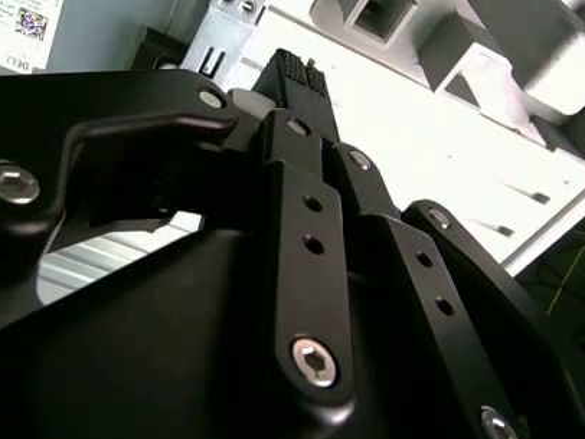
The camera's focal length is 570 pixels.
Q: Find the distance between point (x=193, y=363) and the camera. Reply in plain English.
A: The camera sees point (x=193, y=363) at a depth of 0.070 metres.
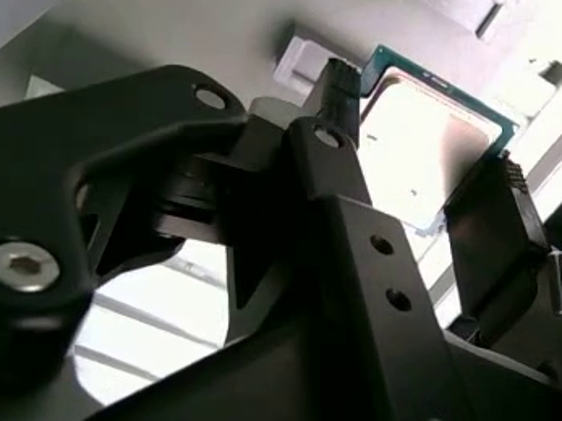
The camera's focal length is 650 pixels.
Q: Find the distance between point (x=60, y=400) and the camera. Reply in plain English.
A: The camera sees point (x=60, y=400) at a depth of 0.071 metres.
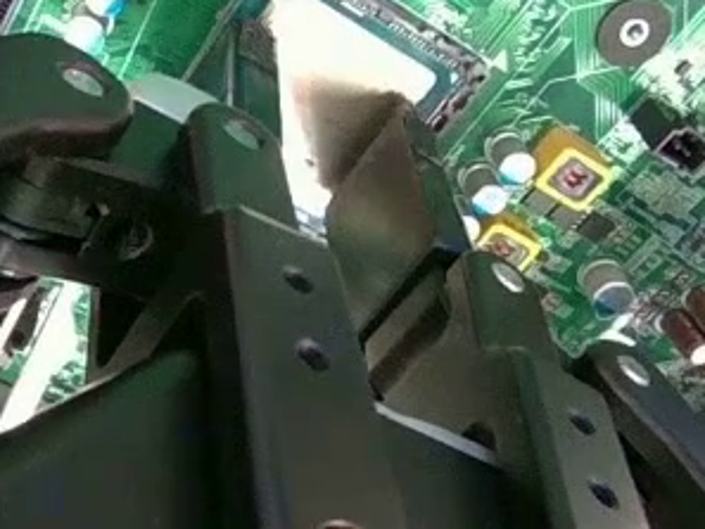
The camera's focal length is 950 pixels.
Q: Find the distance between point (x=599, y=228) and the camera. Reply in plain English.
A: The camera sees point (x=599, y=228) at a depth of 0.183 metres.
